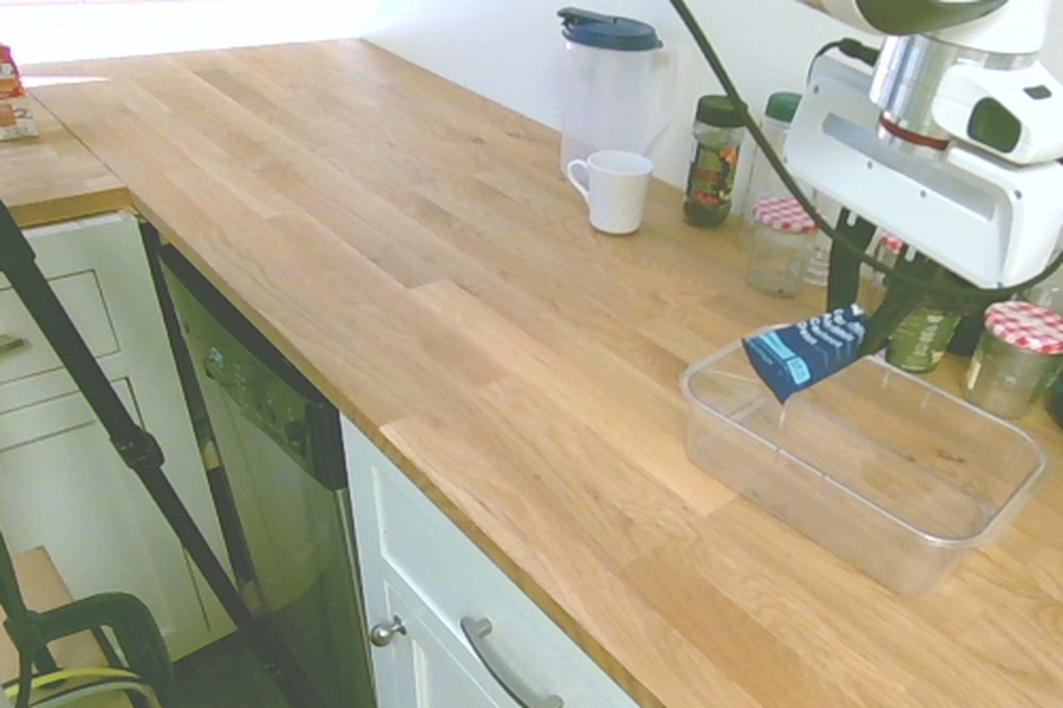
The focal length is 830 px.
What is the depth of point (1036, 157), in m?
0.445
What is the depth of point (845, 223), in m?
0.580
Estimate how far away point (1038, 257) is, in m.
0.485
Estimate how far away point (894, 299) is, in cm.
56.4
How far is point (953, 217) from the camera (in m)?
0.502
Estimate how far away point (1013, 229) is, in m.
0.468
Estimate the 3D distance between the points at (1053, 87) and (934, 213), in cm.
8.9
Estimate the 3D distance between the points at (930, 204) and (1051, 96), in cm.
8.4
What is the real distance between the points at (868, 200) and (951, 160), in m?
0.067
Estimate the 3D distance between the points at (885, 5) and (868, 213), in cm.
17.7
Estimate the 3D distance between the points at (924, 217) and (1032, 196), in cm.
7.4
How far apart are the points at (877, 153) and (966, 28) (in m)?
0.102
